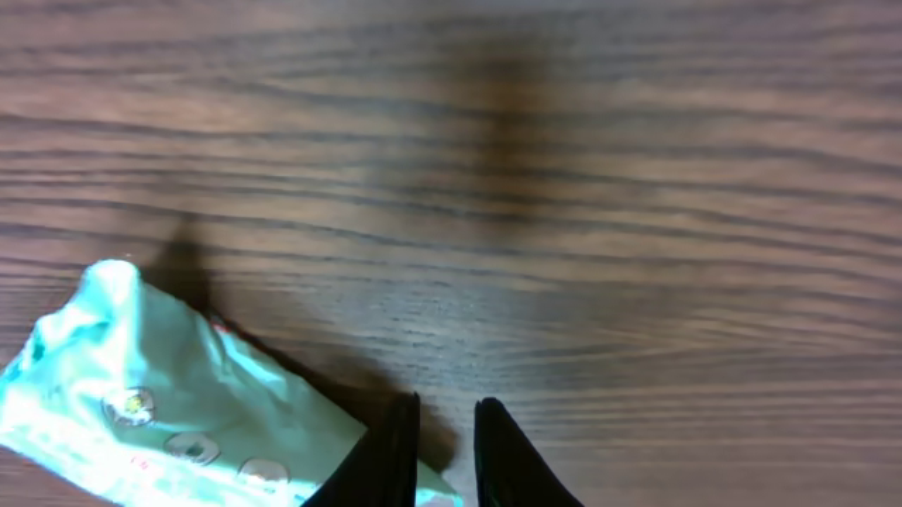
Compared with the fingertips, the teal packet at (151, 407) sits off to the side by 3.0 in to the left.
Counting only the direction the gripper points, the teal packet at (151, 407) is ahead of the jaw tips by 0.7 in.
